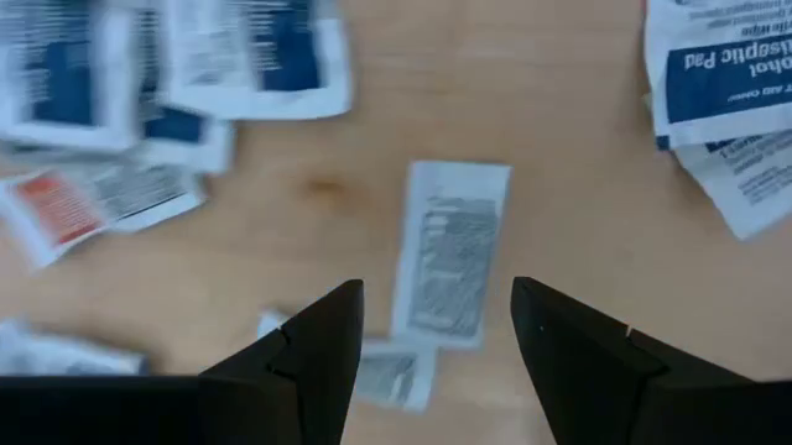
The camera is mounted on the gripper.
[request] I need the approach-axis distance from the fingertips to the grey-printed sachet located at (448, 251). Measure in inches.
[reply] 0.7 inches.
